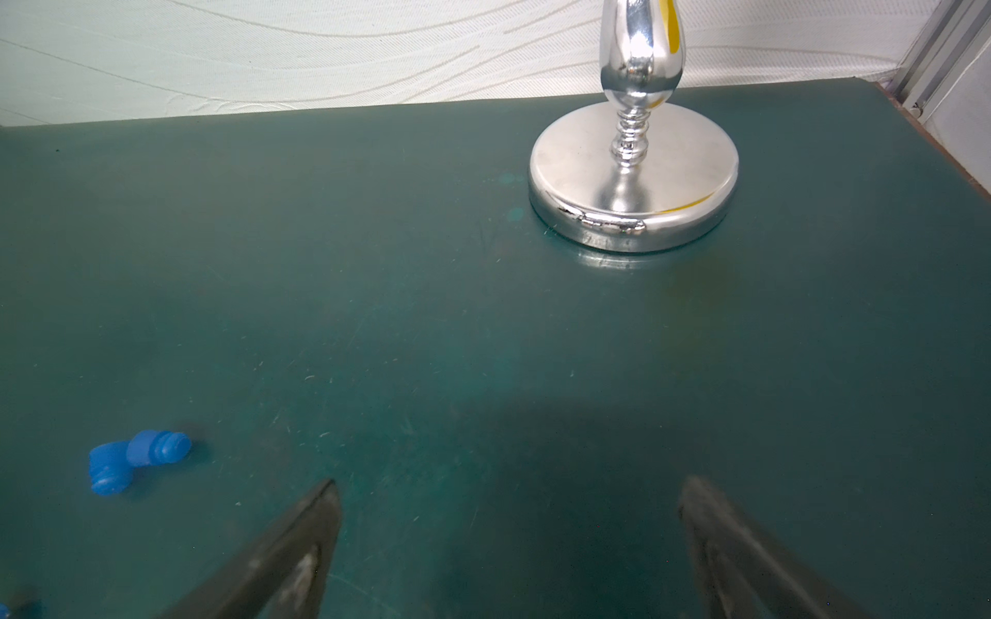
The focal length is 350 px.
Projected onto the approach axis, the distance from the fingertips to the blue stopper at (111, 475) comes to 5.0 centimetres.
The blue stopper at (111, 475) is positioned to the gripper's left.
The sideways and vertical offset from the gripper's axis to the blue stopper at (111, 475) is 19.1 centimetres to the left and 5.6 centimetres down.
